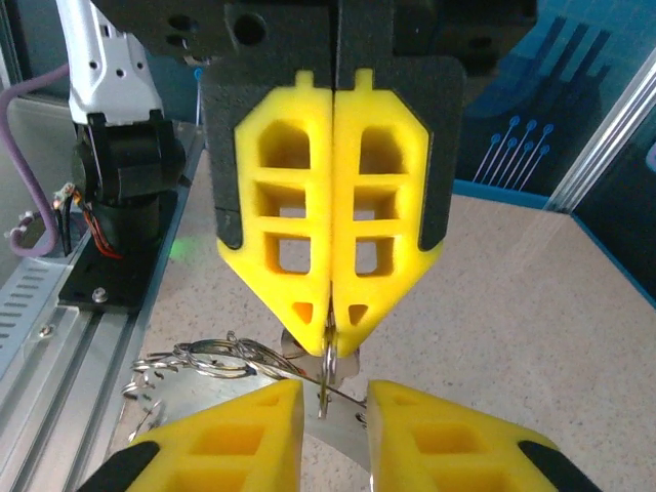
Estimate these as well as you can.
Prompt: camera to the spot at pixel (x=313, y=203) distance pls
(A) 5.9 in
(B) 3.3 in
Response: B

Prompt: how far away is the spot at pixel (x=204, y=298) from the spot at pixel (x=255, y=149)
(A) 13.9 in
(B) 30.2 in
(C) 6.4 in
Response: A

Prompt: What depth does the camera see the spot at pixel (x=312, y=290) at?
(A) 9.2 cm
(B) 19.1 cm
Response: A

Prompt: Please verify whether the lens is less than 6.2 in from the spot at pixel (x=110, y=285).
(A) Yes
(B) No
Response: B

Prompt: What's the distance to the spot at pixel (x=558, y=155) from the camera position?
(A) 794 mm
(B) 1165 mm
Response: A

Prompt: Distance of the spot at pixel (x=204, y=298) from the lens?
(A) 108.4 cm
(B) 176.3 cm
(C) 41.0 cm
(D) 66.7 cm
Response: C

